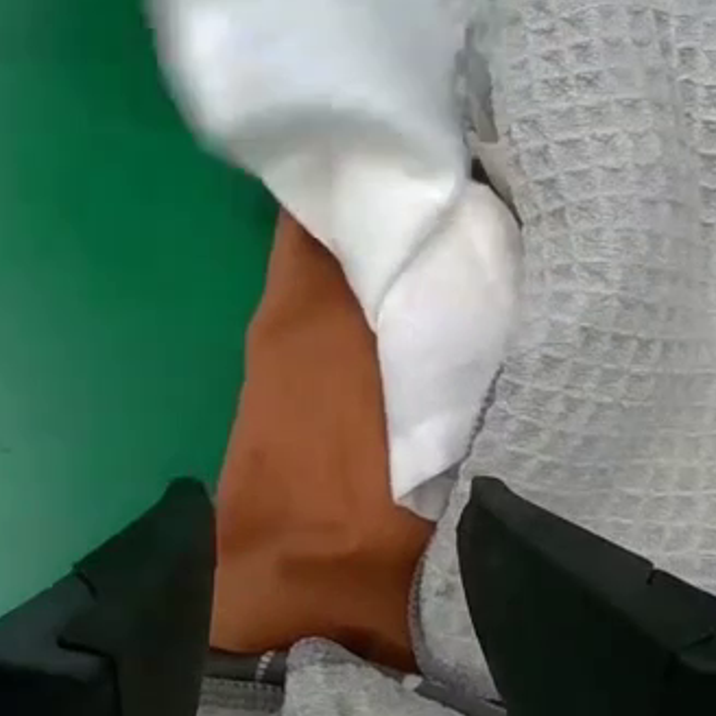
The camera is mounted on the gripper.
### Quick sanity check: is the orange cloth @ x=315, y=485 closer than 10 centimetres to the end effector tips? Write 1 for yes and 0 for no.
1

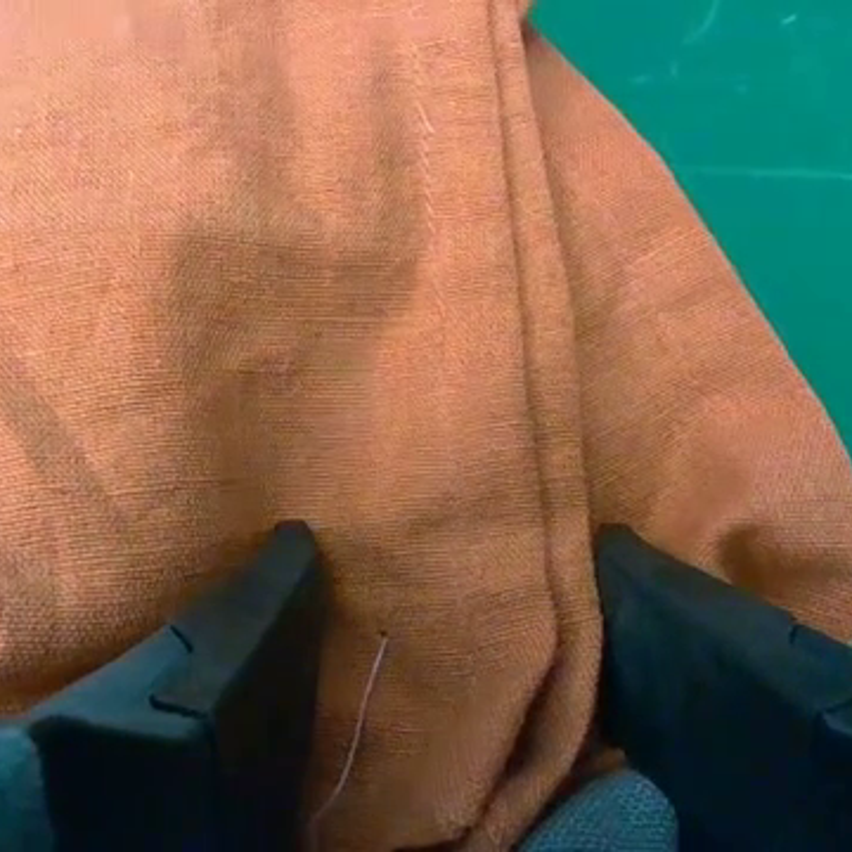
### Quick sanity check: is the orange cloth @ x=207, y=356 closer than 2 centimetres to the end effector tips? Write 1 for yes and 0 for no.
0

